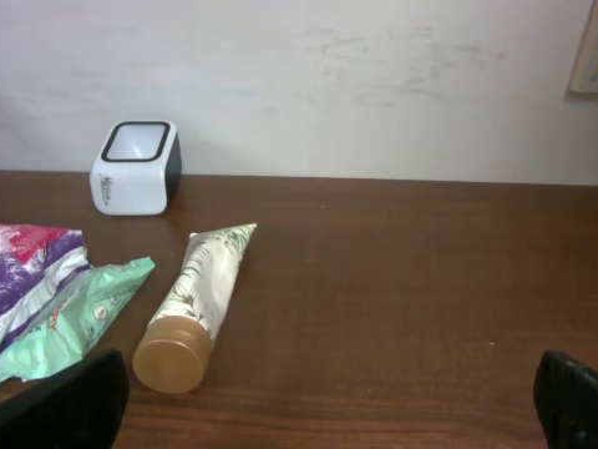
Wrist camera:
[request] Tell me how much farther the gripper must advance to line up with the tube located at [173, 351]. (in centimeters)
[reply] about 13.6 cm
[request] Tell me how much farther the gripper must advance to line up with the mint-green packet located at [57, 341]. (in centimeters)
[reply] about 14.7 cm
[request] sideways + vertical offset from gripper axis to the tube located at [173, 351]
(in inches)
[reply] left by 4.0 in; down by 4.6 in
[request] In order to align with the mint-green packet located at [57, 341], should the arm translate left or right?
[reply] left
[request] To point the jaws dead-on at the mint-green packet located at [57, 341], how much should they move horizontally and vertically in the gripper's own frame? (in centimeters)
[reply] left by 18.8 cm; down by 12.0 cm
